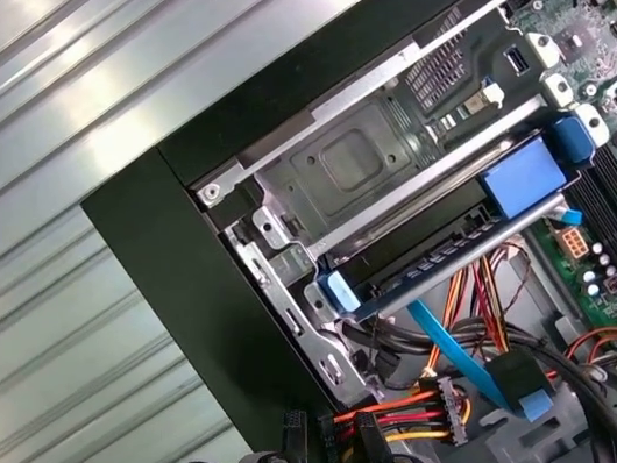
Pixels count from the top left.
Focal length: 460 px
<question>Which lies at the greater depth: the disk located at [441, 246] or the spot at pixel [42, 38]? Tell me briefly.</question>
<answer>The more distant is the spot at pixel [42, 38].</answer>
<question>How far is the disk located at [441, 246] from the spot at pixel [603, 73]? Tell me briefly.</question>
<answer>Looks like 8.9 in.</answer>
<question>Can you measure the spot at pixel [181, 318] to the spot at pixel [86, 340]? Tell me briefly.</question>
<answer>~8.8 in</answer>
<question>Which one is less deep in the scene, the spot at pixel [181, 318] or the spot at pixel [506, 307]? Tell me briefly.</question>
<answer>The spot at pixel [181, 318], it seems.</answer>
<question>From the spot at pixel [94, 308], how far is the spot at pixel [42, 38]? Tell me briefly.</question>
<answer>It's about 8.0 in.</answer>
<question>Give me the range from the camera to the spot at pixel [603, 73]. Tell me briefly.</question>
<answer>Looks like 12.4 in.</answer>
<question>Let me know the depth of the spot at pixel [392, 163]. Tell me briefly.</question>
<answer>13.1 in or so.</answer>
